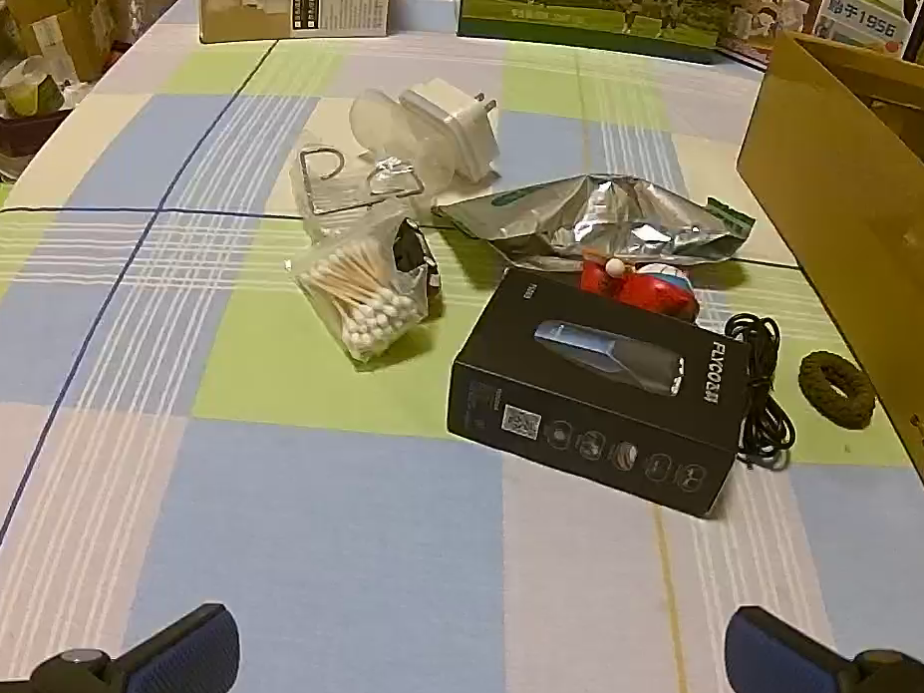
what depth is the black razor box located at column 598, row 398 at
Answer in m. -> I'd estimate 0.307 m.
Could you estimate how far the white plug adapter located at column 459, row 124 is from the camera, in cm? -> 43.4 cm from the camera.
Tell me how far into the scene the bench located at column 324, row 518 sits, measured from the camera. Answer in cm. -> Close to 30.6 cm.
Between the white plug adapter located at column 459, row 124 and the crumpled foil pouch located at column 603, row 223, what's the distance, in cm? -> About 10.9 cm, straight-line.
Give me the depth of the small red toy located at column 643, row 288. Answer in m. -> 0.373 m, roughly.
